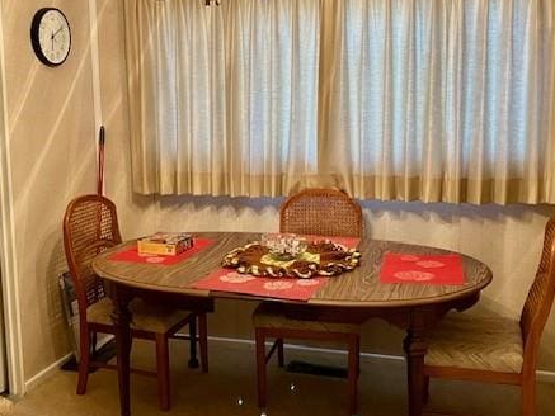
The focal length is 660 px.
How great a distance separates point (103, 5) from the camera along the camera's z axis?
3.92 metres

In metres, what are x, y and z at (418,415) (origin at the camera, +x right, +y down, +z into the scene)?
(0.55, 0.82, 2.64)

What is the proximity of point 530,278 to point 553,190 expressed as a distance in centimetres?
51

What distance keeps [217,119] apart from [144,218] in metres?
0.83

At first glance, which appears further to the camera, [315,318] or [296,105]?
[296,105]

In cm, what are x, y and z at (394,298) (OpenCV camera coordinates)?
(44, 34, 251)

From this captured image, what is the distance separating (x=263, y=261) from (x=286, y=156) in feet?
3.30

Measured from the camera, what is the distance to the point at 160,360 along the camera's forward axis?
3.11 meters

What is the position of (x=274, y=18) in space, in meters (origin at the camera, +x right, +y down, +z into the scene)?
(-0.01, -1.04, 3.61)

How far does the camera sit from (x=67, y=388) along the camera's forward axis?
3.48 metres

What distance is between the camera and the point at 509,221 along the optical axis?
3.52 m

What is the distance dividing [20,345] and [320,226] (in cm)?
170

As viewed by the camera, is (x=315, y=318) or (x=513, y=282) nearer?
(x=315, y=318)

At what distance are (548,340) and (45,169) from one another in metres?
2.84

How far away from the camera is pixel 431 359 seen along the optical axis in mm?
2699

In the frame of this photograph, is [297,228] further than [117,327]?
Yes

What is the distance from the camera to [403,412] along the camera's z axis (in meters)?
3.24

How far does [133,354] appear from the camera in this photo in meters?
3.94

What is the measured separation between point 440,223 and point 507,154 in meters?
0.52

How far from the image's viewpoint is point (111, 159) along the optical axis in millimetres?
4064

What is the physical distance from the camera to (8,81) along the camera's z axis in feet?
10.6
